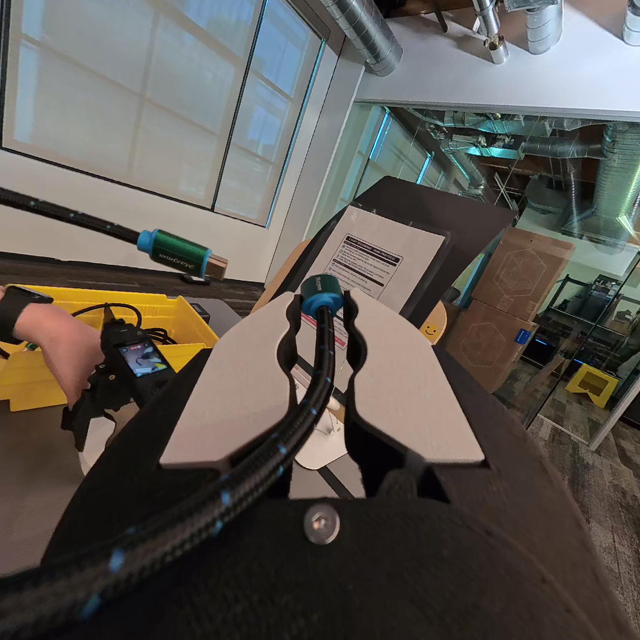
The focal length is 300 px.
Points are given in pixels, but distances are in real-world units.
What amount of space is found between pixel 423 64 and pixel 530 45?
915 mm

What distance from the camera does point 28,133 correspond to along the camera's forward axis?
6.851ft

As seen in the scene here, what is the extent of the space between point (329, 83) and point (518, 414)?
4.05 metres

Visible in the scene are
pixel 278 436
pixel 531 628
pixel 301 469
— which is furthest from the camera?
pixel 301 469

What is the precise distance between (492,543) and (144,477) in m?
0.06

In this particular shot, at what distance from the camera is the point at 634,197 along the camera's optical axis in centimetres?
397.5

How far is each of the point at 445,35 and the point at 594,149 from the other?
2.06m

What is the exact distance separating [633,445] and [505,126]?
396.4 cm

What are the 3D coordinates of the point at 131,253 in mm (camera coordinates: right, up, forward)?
(-1733, 612, 2807)

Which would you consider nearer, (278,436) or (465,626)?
(465,626)

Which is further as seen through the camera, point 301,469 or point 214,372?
point 301,469

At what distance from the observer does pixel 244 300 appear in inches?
130.80

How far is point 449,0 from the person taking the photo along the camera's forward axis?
2608 mm

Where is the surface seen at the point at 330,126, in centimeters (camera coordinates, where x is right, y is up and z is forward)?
(11.9, 215.5, 331.9)

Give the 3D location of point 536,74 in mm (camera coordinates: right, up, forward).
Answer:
(1622, 1839, 2188)

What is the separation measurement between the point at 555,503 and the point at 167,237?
18.2 centimetres

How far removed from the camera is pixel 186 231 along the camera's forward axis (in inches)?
120.11

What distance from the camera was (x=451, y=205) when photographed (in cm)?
54.3

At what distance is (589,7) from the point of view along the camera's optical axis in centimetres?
199.1

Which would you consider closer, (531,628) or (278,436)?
(531,628)

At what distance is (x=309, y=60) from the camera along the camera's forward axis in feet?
10.28

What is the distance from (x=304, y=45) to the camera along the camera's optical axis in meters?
3.03

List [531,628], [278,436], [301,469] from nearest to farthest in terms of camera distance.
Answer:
[531,628] → [278,436] → [301,469]
